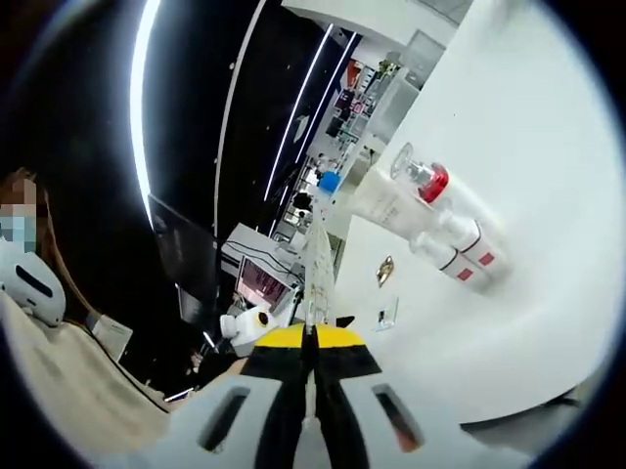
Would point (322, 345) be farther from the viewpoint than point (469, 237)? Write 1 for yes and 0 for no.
0
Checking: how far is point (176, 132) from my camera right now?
around 179 centimetres
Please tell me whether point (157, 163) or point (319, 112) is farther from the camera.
point (319, 112)
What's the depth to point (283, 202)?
around 572 centimetres
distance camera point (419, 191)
around 18 centimetres
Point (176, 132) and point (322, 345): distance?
around 261 centimetres
